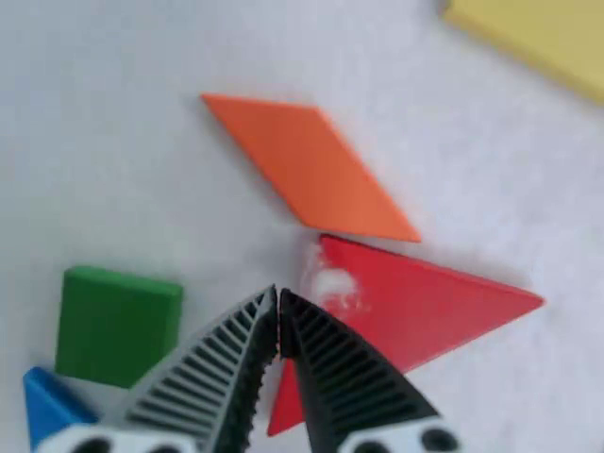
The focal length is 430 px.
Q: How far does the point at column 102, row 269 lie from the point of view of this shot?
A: 13.9 centimetres
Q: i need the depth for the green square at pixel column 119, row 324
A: 13.3 centimetres
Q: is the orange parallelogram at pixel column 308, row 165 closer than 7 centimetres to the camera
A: no
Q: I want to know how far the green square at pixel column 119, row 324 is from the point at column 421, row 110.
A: 11.3 centimetres
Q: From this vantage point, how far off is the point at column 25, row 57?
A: 13.2 centimetres
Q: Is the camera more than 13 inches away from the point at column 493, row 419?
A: no
